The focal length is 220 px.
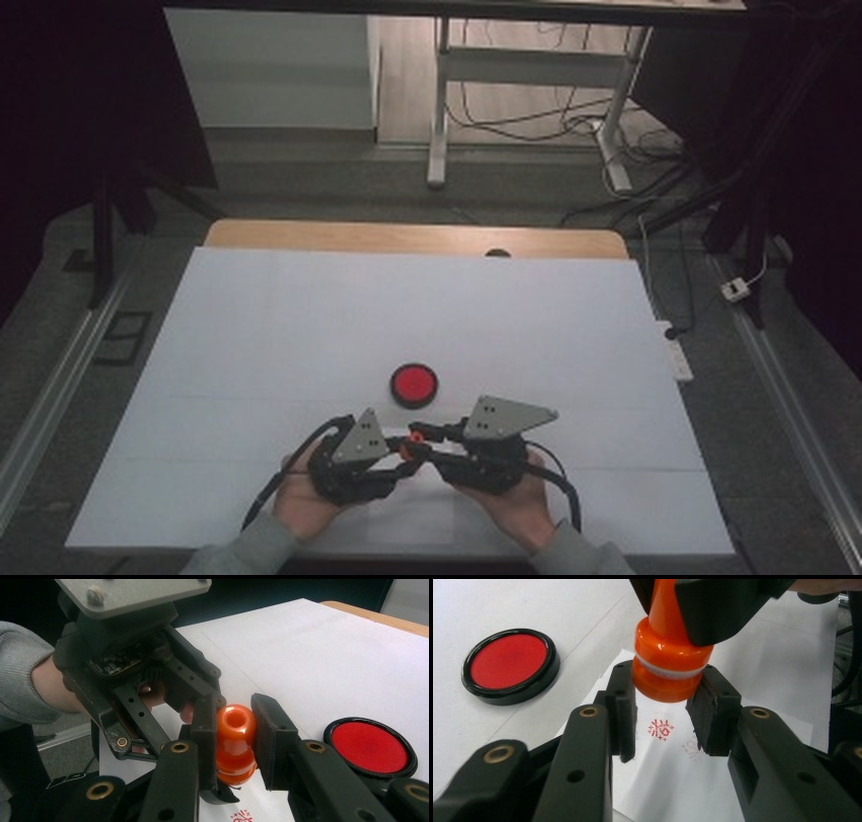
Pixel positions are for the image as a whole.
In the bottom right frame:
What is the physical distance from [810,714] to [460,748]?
0.786 feet

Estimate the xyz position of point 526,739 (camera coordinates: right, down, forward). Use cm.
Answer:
(-8.1, 2.6, 14.6)

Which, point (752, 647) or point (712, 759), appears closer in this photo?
point (712, 759)

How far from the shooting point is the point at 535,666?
163 mm

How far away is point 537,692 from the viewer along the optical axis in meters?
0.16

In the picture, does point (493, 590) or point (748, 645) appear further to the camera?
point (493, 590)

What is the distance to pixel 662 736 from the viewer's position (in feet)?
0.48

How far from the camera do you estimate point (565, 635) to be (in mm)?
198

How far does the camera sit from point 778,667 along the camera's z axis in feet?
0.58

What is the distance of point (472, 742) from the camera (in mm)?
145

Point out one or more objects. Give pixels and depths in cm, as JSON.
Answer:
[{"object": "orange stamp", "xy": [668, 665], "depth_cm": 7.1}, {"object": "small white paper", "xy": [671, 781], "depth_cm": 13.1}]

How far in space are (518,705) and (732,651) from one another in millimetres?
175

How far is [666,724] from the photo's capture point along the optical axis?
151mm

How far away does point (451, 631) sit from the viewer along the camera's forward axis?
202 millimetres

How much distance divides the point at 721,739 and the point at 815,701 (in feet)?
0.43

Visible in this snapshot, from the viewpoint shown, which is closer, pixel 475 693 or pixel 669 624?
pixel 669 624

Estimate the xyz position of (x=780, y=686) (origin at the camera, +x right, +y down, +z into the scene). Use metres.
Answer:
(0.102, -0.011, 0.167)

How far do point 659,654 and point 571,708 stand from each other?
108 millimetres
